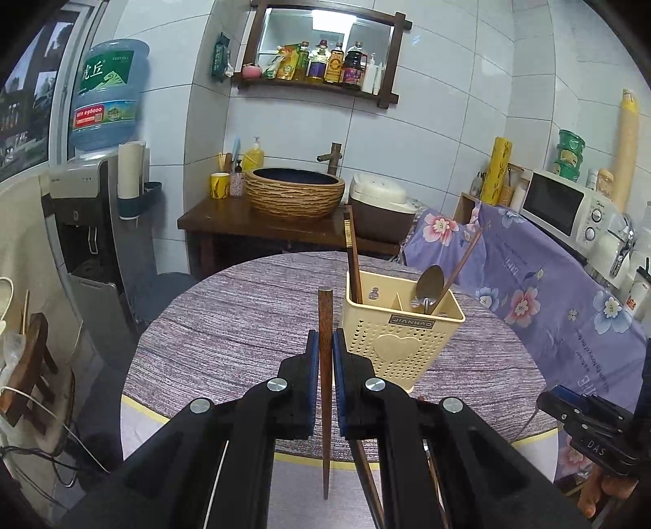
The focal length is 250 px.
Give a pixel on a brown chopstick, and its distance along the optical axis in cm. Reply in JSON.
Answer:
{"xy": [324, 305], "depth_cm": 11.6}

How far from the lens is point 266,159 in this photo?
109.9cm

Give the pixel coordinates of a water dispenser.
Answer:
[94,227]

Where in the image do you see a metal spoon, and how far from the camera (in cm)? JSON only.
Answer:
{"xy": [431, 282], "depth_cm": 29.4}

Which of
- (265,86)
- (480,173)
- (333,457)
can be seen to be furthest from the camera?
(480,173)

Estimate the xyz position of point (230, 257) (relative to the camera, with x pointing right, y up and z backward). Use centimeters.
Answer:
(-41.3, 6.7, -102.5)

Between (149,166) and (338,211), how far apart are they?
0.796 meters

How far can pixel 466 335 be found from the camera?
0.462 metres

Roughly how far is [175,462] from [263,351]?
1.106ft

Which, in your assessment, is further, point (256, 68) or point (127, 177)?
point (256, 68)

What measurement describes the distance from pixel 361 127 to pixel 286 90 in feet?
1.319

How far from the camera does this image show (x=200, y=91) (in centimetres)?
63.9

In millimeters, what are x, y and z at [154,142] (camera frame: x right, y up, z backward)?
(-618, 471, -651)

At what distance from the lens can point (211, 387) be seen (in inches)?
11.34

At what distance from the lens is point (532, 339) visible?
0.604 metres

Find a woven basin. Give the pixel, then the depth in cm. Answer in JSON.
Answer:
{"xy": [294, 193], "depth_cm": 77.1}

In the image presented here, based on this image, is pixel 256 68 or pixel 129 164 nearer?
pixel 129 164

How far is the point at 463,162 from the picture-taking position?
112.3cm

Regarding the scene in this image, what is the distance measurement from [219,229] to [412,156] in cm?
97.3

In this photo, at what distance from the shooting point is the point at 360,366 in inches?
3.59

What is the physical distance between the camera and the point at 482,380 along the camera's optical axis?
0.359 metres

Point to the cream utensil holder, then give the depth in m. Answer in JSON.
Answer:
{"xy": [401, 330], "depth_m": 0.264}

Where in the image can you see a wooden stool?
(29, 366)
